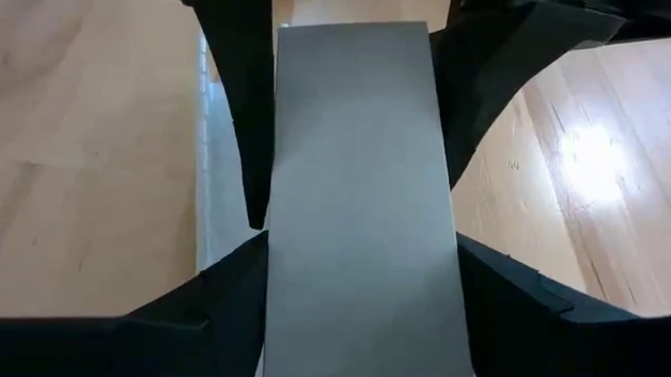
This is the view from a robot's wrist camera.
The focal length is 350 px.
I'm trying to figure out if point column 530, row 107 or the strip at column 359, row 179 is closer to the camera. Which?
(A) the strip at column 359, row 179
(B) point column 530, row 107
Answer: A
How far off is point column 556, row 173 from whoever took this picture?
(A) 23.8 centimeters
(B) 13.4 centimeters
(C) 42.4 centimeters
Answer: A
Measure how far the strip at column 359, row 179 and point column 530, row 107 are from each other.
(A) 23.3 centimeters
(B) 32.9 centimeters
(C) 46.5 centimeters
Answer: A
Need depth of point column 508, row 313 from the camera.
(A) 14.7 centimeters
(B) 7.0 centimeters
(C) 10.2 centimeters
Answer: B
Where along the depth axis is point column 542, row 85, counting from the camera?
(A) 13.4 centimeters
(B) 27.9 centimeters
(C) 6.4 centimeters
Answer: B
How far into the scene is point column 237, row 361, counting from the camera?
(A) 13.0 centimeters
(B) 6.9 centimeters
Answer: B
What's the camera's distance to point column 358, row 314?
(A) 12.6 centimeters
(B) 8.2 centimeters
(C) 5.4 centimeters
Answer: B
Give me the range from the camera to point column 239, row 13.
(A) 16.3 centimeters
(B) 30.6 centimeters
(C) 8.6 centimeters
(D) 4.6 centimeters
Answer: C
